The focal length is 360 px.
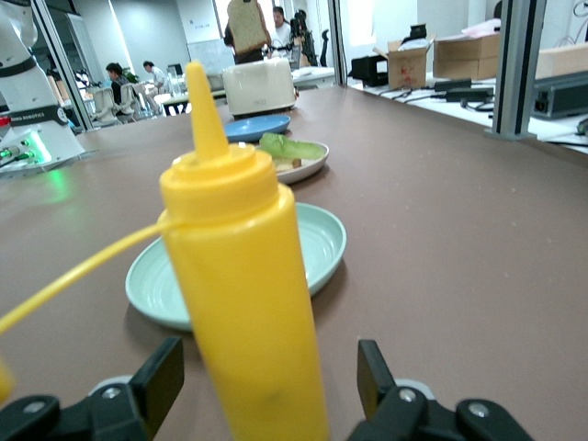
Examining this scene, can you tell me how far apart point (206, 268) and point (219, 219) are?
0.054 ft

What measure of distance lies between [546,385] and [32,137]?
44.21 inches

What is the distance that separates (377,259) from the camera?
1.046 ft

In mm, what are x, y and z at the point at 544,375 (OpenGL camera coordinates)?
(136, -84, -193)

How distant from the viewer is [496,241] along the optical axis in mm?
317

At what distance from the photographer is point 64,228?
51.1cm

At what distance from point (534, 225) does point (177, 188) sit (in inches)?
13.62

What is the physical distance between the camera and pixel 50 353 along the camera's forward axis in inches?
10.62

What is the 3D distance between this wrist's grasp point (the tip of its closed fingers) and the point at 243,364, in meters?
0.044

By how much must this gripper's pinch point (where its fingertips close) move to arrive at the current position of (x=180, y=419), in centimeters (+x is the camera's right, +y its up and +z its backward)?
(-5.6, -5.4, -3.8)

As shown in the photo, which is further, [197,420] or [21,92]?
[21,92]

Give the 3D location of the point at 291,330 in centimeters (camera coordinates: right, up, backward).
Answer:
(-0.2, -3.8, -12.4)

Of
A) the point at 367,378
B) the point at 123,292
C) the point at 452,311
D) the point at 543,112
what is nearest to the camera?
the point at 367,378

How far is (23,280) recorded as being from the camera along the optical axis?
38.3 centimetres

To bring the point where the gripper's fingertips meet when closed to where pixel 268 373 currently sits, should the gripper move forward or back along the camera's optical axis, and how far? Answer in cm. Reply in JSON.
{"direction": "back", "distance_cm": 3.9}

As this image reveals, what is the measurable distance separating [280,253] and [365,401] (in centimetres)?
6.9

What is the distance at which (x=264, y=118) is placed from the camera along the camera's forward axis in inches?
37.48

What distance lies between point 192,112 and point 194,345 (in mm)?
196

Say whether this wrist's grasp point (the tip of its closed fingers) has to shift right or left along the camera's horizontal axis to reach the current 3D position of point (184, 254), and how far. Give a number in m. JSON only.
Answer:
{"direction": "left", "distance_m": 0.022}

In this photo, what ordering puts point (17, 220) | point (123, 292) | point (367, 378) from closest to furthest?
point (367, 378), point (123, 292), point (17, 220)

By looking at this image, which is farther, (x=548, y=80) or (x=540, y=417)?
(x=548, y=80)

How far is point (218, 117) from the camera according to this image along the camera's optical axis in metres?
0.108

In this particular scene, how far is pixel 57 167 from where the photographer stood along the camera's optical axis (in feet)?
2.987

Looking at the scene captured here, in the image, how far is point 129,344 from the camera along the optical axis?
0.868 feet

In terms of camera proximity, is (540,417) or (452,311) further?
(452,311)

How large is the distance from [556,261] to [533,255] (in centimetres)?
1.6

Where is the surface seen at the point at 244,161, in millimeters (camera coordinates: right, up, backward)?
(-15, 18, -104)
